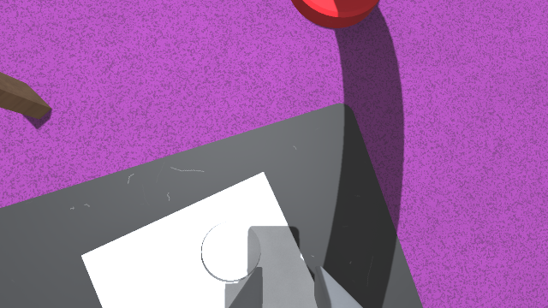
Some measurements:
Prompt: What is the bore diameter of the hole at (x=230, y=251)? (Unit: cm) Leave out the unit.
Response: 4.7

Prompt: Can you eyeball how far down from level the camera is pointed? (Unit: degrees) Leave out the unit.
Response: 83

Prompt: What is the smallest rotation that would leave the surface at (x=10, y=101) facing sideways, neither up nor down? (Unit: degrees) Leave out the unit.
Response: 0

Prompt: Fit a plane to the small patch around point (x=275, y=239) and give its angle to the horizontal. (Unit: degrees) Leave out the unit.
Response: 0

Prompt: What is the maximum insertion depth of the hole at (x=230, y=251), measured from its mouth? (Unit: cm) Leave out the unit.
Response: 0.5

